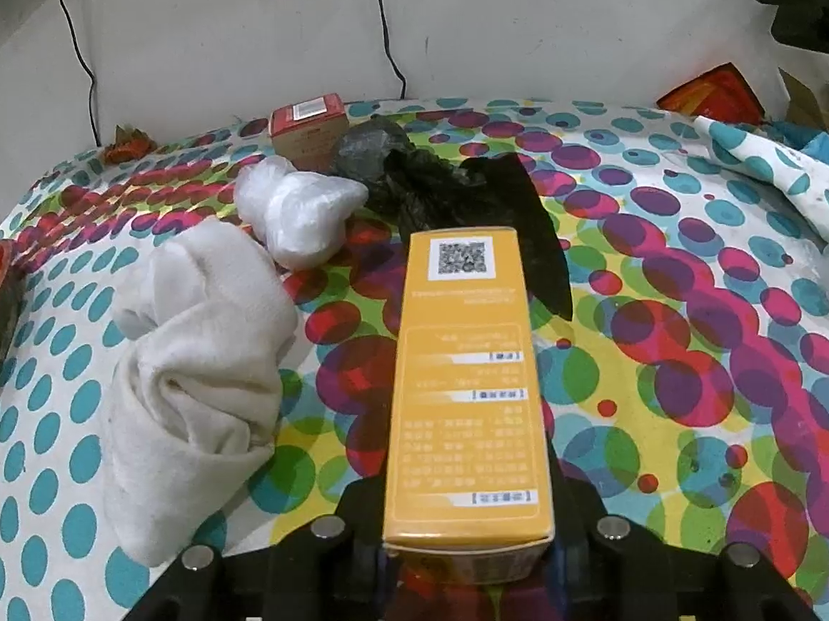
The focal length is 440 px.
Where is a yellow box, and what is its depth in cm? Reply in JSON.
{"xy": [469, 515], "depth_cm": 7.3}
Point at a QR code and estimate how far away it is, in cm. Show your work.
Position in the image: (453, 257)
Opposite edges: (430, 259), (493, 257)
Apparent size = √((493 - 430)² + (259 - 257)²) = 63 px
Real size ≈ 1.7 cm
Distance = focal length · real size / apparent size = 440 · 1.7 / 63 = 11.9 cm
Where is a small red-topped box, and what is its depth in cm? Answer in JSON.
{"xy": [306, 131], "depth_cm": 21.3}
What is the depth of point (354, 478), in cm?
12.9
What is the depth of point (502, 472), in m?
0.078
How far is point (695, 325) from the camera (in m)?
0.159
